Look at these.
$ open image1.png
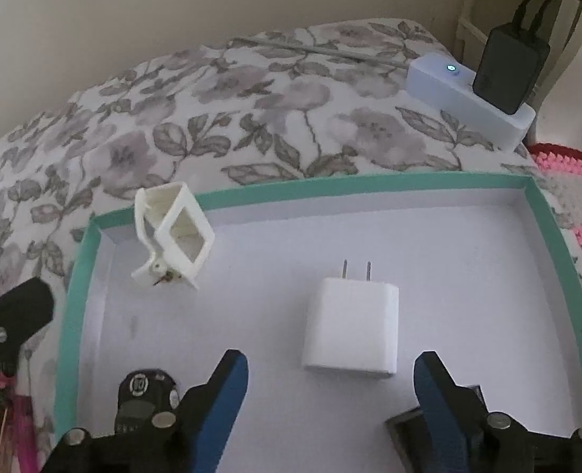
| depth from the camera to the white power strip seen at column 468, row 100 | 225 mm |
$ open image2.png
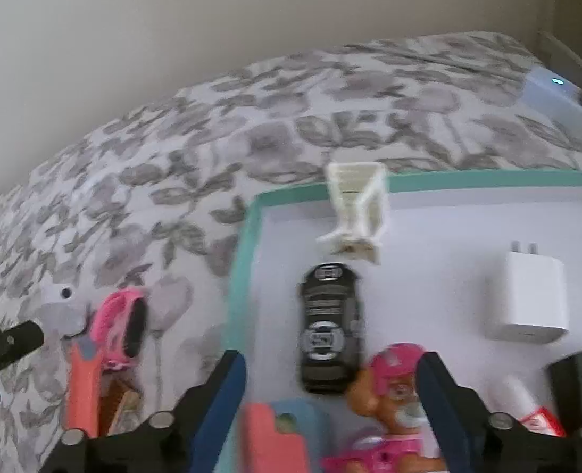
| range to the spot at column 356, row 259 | 201 mm |
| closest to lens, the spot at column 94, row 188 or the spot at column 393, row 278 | the spot at column 393, row 278 |
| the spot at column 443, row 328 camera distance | 161 mm |
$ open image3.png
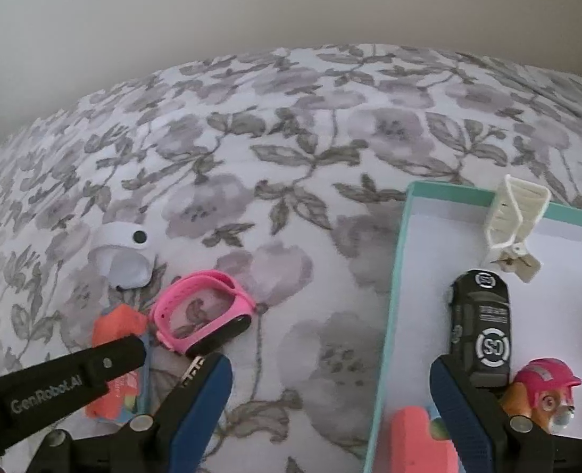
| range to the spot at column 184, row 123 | 337 mm |
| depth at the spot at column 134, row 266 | 219 mm |
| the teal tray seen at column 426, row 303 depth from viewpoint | 175 mm |
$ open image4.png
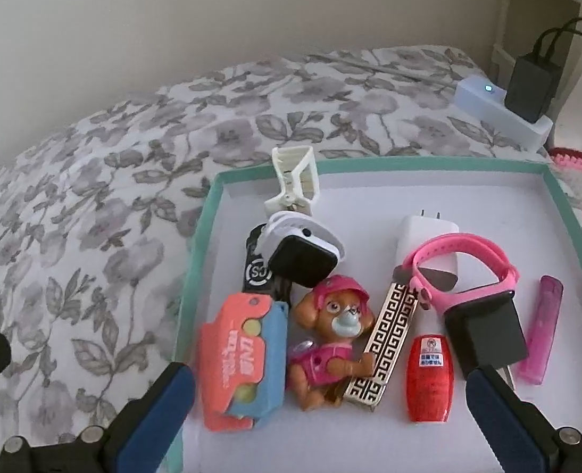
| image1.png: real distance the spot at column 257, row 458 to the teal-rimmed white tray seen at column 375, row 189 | 162 mm |
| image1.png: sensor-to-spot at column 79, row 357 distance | 157 mm |
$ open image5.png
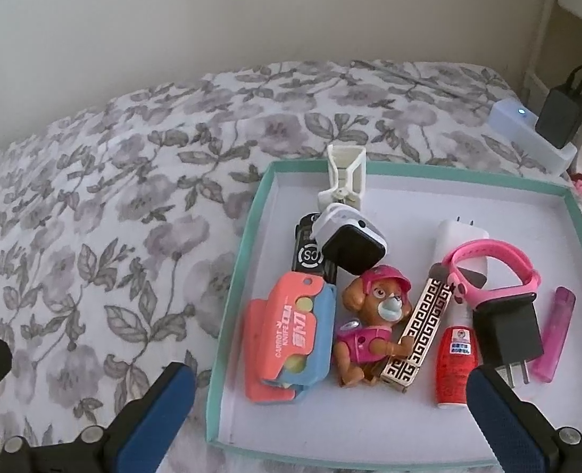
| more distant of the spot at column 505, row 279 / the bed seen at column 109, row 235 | the bed seen at column 109, row 235 |
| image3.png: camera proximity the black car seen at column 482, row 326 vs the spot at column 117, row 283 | the black car seen at column 482, row 326 |
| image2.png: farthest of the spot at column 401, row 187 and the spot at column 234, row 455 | the spot at column 401, row 187 |
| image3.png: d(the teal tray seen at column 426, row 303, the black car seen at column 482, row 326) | 44 mm |
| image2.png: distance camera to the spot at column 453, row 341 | 156 mm |
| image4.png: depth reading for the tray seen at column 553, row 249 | 206 mm |
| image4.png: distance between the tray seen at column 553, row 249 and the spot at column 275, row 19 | 498 mm |
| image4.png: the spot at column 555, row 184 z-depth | 212 mm |
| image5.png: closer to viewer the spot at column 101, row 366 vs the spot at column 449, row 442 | the spot at column 449, row 442 |
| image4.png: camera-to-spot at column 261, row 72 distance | 443 mm |
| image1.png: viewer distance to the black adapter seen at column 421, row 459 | 102 mm |
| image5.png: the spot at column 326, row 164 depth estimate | 285 mm |
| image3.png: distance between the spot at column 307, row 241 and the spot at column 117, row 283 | 146 mm |
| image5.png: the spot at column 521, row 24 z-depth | 384 mm |
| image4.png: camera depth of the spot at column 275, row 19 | 448 mm |
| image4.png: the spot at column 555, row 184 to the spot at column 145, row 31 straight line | 613 mm |
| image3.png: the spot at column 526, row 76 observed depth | 307 mm |
